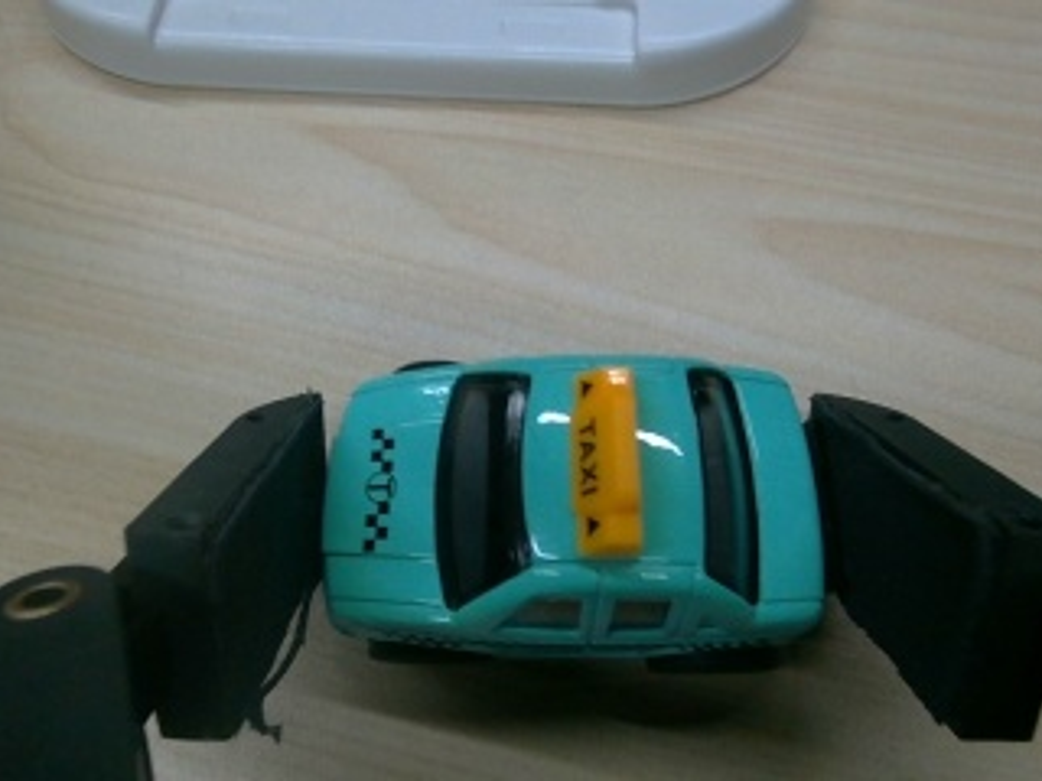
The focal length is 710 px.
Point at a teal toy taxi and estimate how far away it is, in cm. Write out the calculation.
Position in the image: (568, 512)
Endpoints: (328, 498), (819, 518)
Apparent span = √((819 − 328)² + (518 − 498)²) = 491 px
True span ≈ 5.5 cm
Depth = focal length × true span ÷ apparent span = 710 × 5.5 ÷ 491 = 8.0 cm
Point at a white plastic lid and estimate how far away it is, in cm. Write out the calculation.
Position in the image: (626, 53)
Endpoints: (79, 52), (783, 52)
Apparent span = 783 − 79 = 704 px
True span ≈ 14.3 cm
Depth = focal length × true span ÷ apparent span = 710 × 14.3 ÷ 704 = 14.4 cm
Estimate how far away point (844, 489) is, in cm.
8.1
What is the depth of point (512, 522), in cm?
7.5
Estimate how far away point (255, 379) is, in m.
0.118
